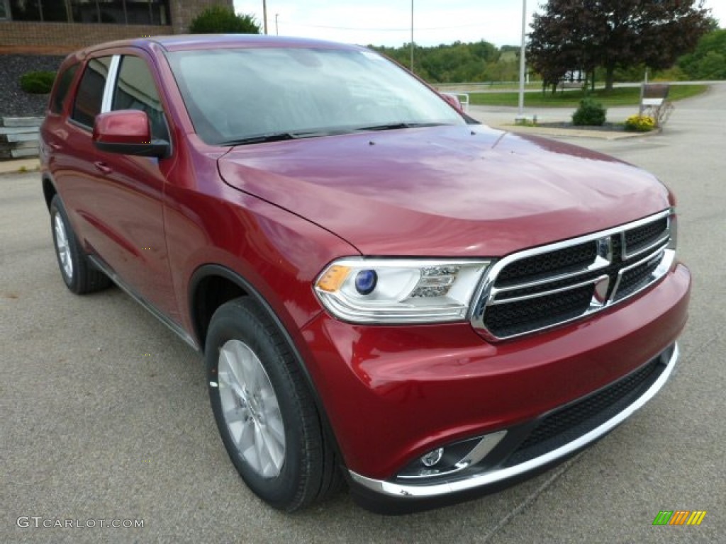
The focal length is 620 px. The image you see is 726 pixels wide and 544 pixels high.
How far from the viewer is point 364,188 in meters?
2.04

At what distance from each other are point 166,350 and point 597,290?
8.58 feet

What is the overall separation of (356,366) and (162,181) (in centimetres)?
140

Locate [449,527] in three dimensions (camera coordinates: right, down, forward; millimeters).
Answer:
(310, 921, 2230)

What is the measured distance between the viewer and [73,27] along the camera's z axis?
72.8 ft

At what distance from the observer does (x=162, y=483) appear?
2506 mm

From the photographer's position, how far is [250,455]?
7.80 feet

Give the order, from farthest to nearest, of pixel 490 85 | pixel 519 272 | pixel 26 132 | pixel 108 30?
pixel 490 85, pixel 108 30, pixel 26 132, pixel 519 272

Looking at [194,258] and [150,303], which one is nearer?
[194,258]

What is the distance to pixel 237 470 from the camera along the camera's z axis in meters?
2.52

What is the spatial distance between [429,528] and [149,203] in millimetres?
1807

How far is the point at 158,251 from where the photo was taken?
279 centimetres

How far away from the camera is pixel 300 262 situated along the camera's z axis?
1866mm

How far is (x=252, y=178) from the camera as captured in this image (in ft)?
7.28

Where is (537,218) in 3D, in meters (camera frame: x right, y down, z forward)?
(0.53, -0.16, 1.89)

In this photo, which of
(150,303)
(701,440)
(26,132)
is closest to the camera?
(701,440)

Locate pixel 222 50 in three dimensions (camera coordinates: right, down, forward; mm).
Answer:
(-720, -1133, 3166)

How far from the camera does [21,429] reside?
291 centimetres

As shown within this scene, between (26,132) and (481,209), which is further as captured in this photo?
(26,132)

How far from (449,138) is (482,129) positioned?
50 cm

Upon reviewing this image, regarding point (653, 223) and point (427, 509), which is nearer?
point (427, 509)

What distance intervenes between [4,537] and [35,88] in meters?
16.7

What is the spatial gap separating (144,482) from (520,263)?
5.75 feet
